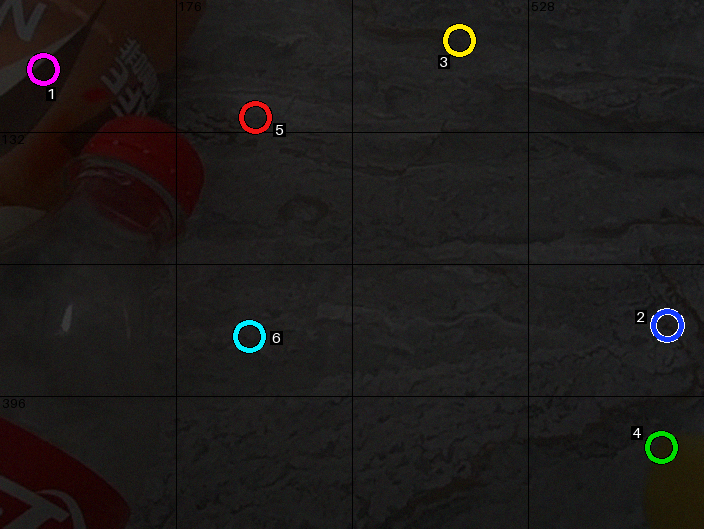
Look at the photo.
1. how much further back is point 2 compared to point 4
8.6 centimetres
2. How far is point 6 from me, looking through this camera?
18.0 centimetres
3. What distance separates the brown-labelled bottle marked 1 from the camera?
17.2 centimetres
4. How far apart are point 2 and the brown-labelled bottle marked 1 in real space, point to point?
17.2 centimetres
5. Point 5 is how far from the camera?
22.8 centimetres
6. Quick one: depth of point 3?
25.2 centimetres
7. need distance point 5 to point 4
16.6 centimetres
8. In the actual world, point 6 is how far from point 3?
13.9 centimetres
